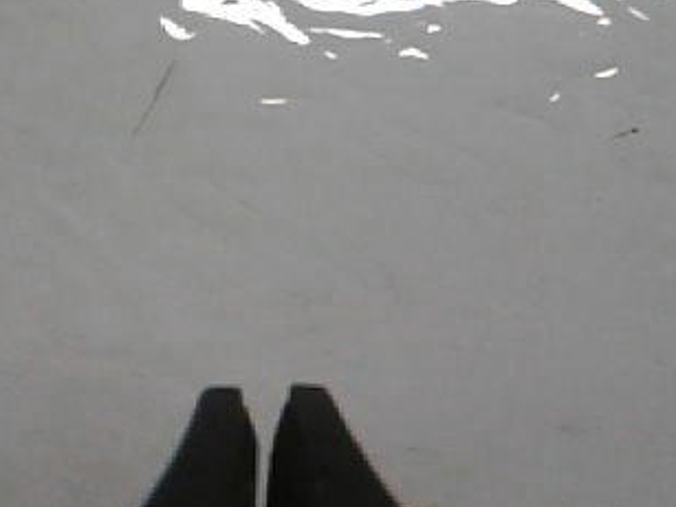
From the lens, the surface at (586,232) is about 20.5 centimeters away.
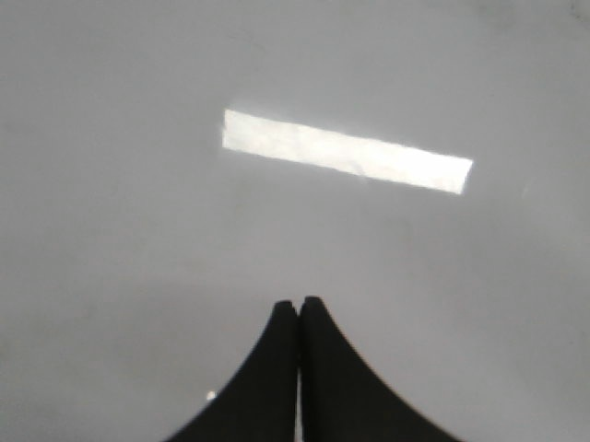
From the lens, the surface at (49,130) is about 21.7 centimeters away.
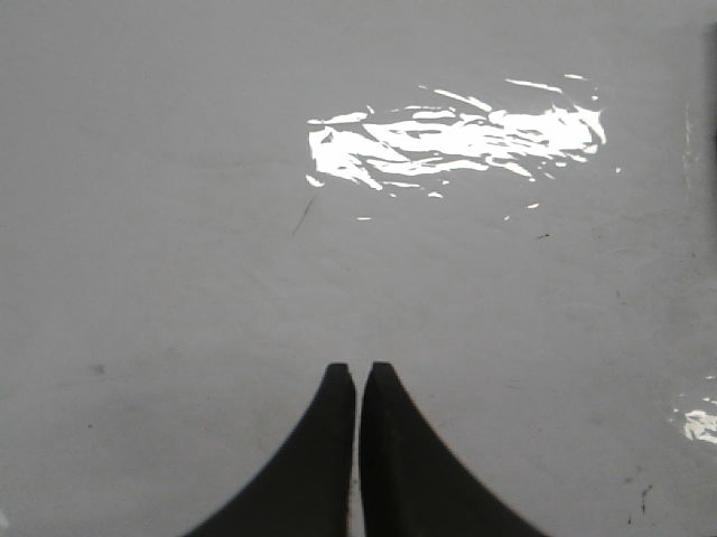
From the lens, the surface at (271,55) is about 22.4 centimeters away.
